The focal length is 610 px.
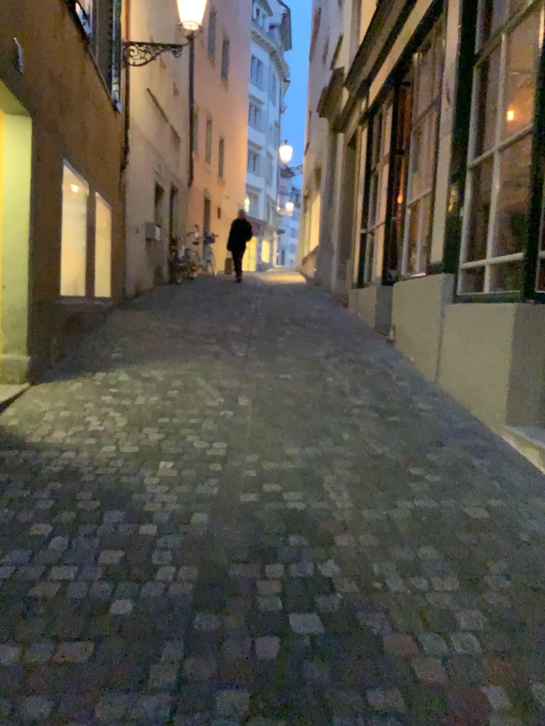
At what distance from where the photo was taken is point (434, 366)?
185 inches

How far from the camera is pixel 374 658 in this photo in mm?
1699

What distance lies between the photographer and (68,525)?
7.78 feet

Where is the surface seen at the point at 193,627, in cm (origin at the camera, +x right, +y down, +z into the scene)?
(-23, 81, 180)

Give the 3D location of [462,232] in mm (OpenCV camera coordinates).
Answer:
(1450, -929, 4590)

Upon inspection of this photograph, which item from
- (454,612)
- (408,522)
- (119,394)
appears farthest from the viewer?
(119,394)

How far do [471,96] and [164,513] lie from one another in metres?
3.75

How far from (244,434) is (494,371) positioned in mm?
1546

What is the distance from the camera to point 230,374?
4.90 meters

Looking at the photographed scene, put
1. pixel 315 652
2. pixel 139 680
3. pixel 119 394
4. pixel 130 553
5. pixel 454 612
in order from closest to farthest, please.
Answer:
pixel 139 680
pixel 315 652
pixel 454 612
pixel 130 553
pixel 119 394

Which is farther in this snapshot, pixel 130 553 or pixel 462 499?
pixel 462 499

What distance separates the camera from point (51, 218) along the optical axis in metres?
4.87

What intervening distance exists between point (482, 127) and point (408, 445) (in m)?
2.52

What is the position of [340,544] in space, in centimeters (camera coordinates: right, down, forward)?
(26, 72, 230)

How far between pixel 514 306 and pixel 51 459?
105 inches

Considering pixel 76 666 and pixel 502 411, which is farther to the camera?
pixel 502 411

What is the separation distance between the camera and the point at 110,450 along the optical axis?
10.4 ft

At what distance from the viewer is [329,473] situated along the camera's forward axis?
2.98 metres

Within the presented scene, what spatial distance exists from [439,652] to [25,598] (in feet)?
4.21

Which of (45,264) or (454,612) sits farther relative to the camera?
(45,264)

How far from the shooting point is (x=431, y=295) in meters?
4.89

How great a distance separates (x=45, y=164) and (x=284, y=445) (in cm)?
303

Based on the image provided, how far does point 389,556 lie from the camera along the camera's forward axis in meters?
2.22
